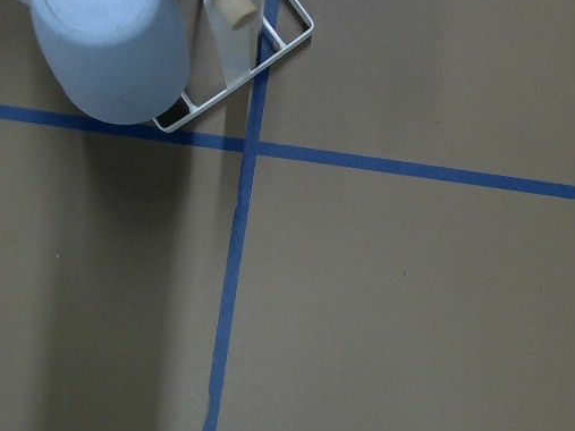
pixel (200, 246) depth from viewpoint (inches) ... 15.1
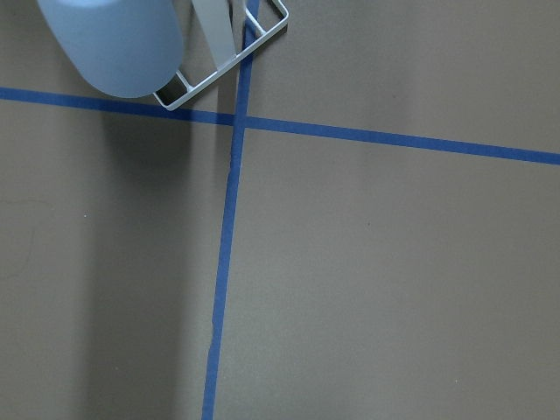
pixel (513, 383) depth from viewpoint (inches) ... 15.1
